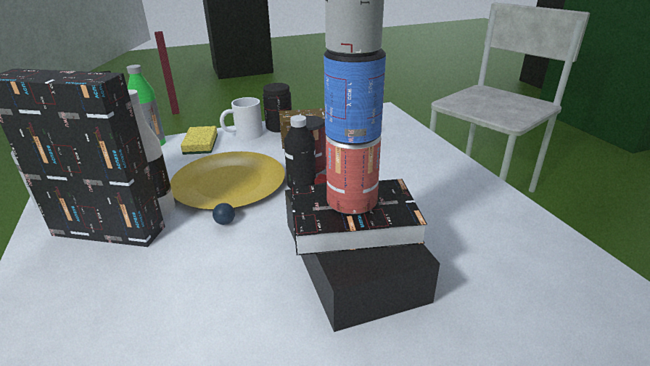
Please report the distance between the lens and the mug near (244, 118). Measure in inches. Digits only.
40.3
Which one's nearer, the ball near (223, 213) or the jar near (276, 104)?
ball
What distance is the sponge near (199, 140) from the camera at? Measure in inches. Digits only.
39.1
